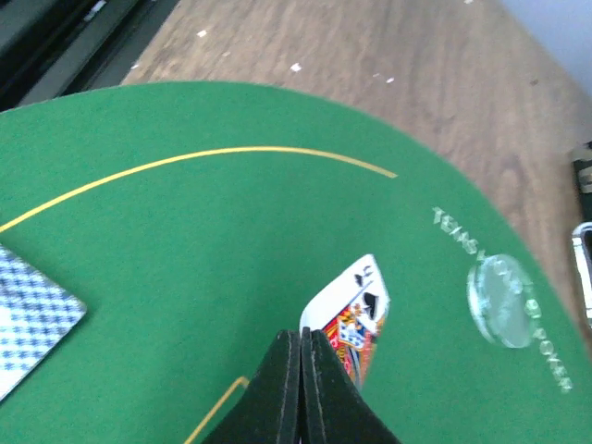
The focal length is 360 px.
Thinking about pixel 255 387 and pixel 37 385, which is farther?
pixel 37 385

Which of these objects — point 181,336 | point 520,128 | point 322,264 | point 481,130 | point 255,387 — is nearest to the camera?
point 255,387

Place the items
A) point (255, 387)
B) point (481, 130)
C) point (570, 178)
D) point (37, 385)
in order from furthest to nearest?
point (570, 178)
point (481, 130)
point (37, 385)
point (255, 387)

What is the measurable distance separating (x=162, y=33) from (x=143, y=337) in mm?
139

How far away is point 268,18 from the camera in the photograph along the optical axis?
21.0 centimetres

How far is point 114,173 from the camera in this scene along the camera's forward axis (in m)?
0.14

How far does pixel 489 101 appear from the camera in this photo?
1.053ft

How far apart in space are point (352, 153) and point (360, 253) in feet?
0.20

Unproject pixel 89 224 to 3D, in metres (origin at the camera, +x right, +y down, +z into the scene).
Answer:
(-0.075, 0.001, 0.130)

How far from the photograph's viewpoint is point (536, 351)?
9.69 inches

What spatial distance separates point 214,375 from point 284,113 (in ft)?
0.43

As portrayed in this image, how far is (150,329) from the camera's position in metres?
0.13

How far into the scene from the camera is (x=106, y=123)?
0.14m

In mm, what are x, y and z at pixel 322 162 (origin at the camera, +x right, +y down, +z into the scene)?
(15, -32, 196)

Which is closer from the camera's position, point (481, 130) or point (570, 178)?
point (481, 130)

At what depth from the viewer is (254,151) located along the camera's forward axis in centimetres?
17.6

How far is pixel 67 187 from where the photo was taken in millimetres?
130

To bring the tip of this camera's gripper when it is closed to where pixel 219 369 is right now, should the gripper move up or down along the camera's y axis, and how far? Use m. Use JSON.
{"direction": "down", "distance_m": 0.023}

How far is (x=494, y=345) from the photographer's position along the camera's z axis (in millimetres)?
225

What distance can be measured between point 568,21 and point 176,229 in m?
0.57

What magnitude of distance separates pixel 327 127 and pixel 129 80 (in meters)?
0.10

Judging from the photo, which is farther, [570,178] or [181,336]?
[570,178]

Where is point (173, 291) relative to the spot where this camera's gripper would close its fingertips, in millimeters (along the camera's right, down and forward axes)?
(-48, -8, 43)

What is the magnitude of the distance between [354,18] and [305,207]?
6.23 inches

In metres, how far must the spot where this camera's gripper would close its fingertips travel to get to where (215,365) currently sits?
0.06

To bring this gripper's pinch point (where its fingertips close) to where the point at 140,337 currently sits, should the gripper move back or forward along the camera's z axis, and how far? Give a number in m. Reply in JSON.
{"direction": "forward", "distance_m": 0.033}

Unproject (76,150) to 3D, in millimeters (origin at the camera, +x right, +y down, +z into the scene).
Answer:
(-82, -27, 135)
